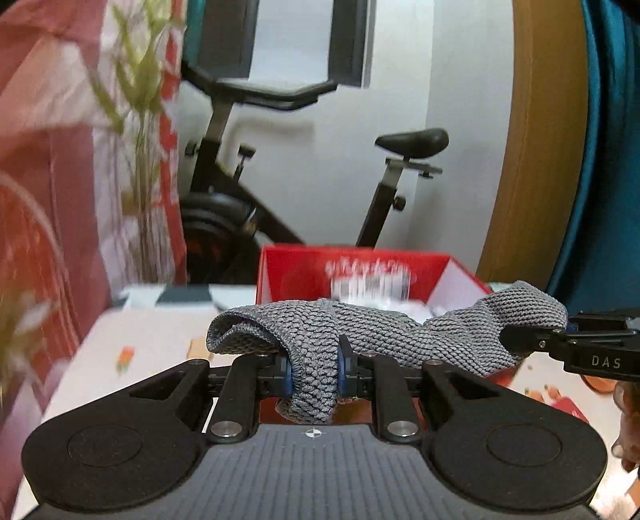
Can you estimate how far point (x=89, y=193) is from point (x=177, y=349) in centimeters? 27.9cm
Which one is closer up, point (x=450, y=423) or point (x=389, y=271)? Point (x=450, y=423)
distance camera point (x=116, y=59)
Answer in centimeters. 32.2cm
Order point (x=89, y=193) and point (x=468, y=37) by distance to the camera: which is closest? Point (x=89, y=193)
So which is further, point (x=177, y=349) or point (x=366, y=189)? Point (x=366, y=189)
